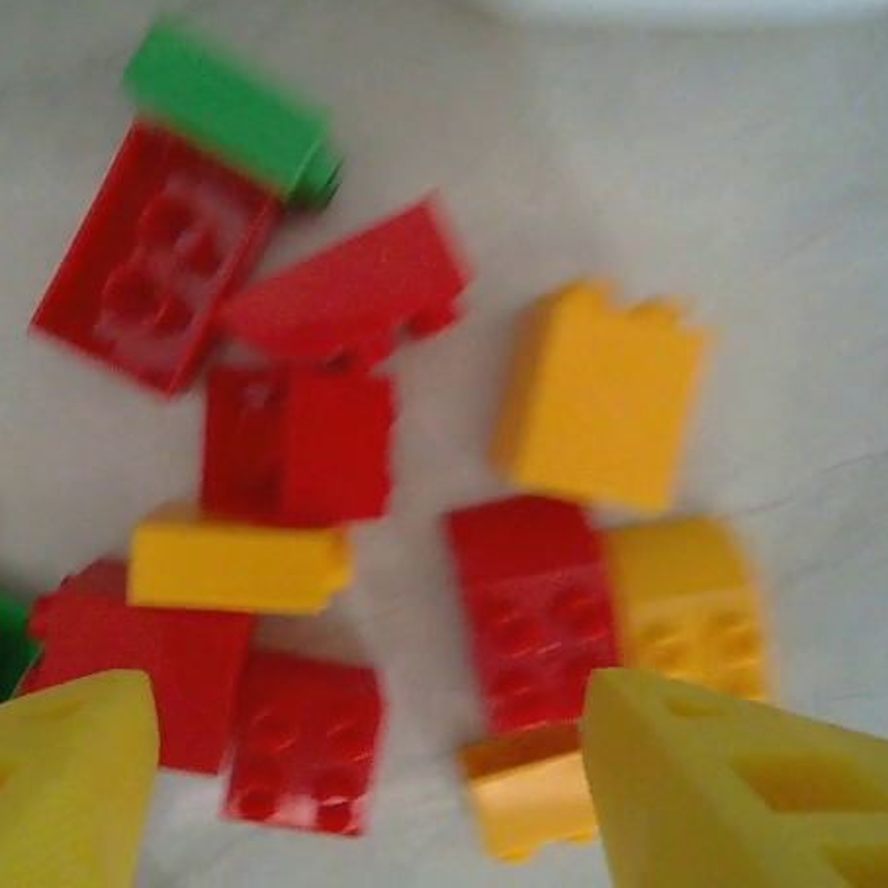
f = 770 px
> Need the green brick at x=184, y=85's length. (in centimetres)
roughly 4.4 cm
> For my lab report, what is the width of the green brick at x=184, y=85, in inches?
roughly 0.7 in
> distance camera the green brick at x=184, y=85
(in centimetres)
roughly 14.4 cm
